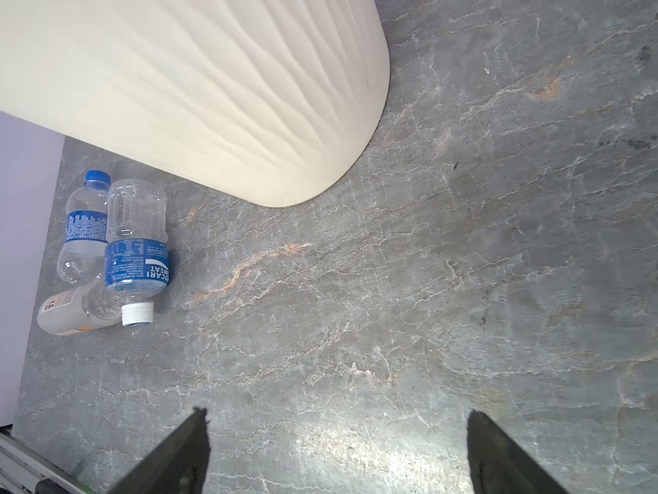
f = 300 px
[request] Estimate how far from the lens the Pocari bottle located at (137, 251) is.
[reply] Close to 34.1 centimetres.
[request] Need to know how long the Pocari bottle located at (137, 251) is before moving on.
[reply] Looks like 16.2 centimetres.
